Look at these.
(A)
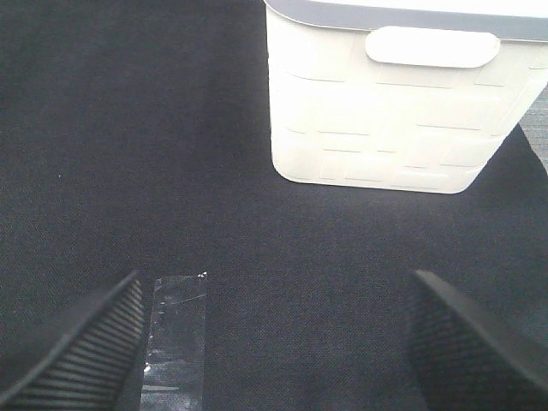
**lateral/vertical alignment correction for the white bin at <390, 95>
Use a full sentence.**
Lining up the fingers on the white bin at <390, 95> means moving them 3.8 in right and 0.8 in up.

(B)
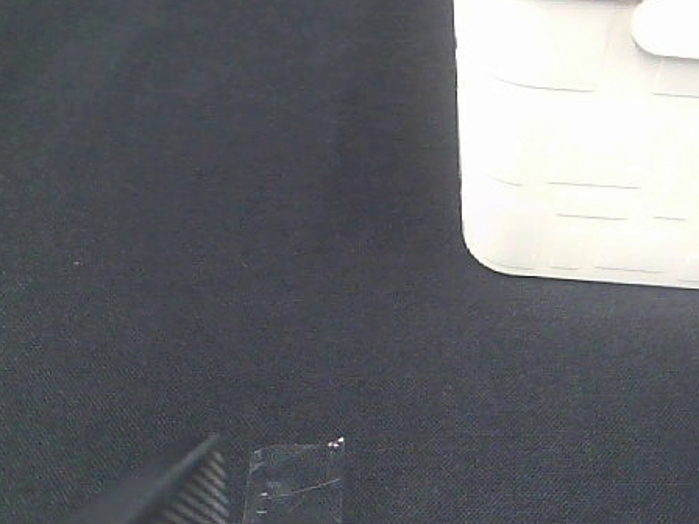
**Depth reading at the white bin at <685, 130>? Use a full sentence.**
Looking through the camera, the white bin at <685, 130> is about 13.7 in away.

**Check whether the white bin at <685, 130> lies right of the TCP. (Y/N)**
Y

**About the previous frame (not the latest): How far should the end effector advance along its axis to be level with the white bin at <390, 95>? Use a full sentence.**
In the gripper's forward direction, the gap from the tips to the white bin at <390, 95> measures 9.6 in.

